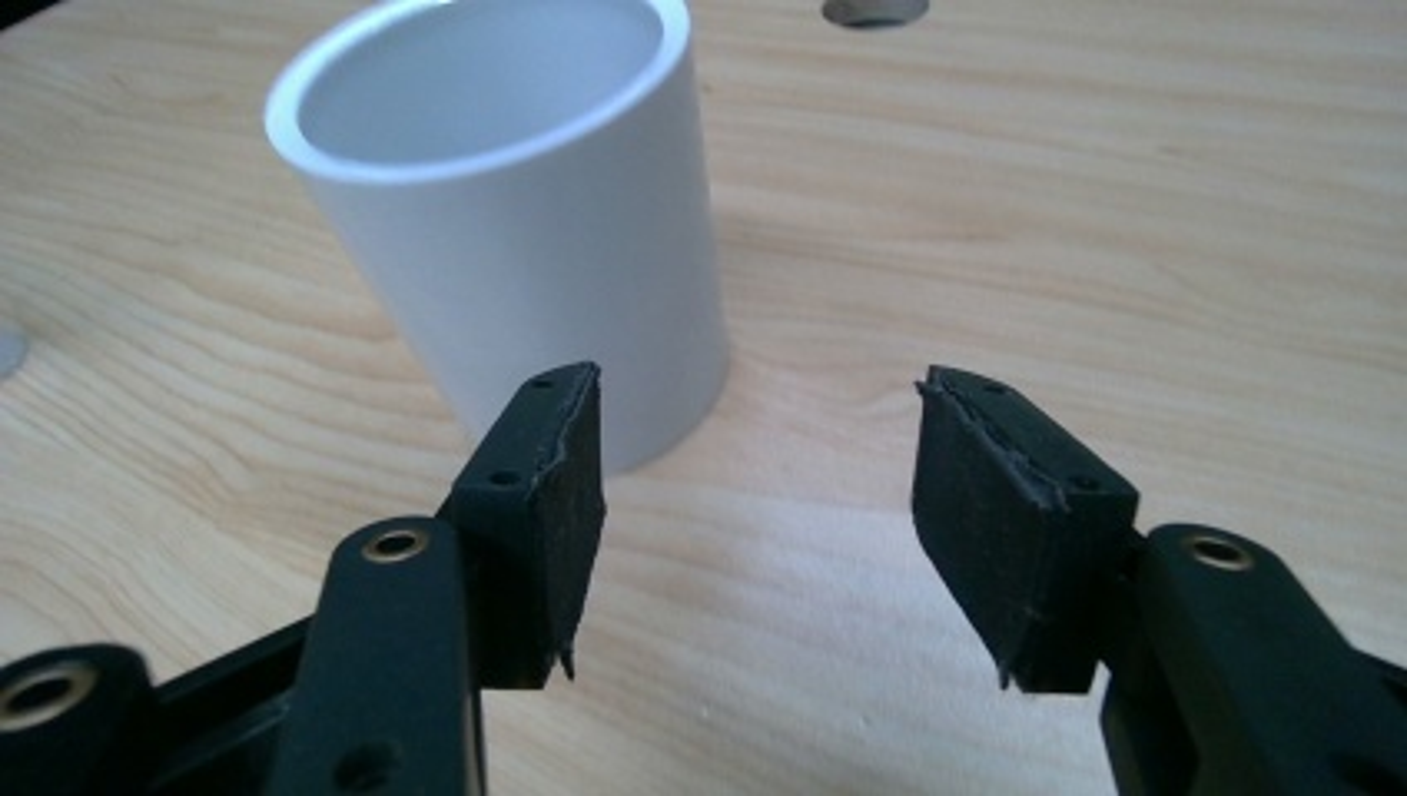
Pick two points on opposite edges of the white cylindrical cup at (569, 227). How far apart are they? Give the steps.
Physical size ~ 7.5 cm
Edges: (351, 253), (707, 212)
Size in the image = sqrt((707 - 351)**2 + (253 - 212)**2) = 358 px
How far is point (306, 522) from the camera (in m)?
0.194
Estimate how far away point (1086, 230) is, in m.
0.225
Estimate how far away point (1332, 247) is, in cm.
20.7
